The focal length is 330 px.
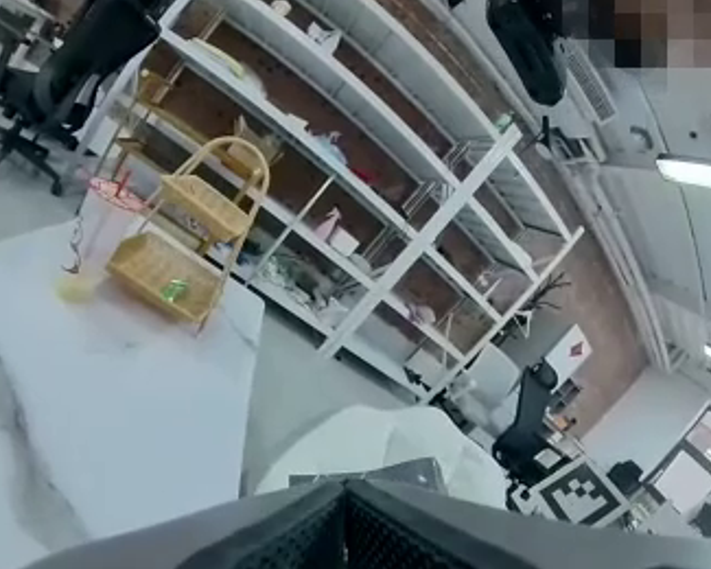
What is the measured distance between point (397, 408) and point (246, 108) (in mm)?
2443

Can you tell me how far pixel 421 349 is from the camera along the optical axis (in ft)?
9.954

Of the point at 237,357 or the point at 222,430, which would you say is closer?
the point at 222,430

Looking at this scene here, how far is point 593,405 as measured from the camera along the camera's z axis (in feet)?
13.239

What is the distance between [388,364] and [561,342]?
5.266 ft

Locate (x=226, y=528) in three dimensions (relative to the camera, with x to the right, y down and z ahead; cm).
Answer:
(-3.2, 6.1, 6.6)

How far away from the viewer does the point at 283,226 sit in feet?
7.997

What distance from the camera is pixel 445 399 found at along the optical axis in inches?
107.46

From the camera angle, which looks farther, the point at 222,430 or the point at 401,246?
the point at 401,246

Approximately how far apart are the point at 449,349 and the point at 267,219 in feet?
5.512

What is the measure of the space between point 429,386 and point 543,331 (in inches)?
46.11

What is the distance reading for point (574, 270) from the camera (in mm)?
3159

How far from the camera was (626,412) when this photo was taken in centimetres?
398.0

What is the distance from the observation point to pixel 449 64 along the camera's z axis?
2302 mm

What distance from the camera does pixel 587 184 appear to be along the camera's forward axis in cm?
257.9

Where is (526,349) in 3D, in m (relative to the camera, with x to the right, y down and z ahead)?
(1.576, 0.573, 2.832)

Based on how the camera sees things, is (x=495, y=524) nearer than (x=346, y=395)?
Yes

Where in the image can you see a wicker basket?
(178,239)
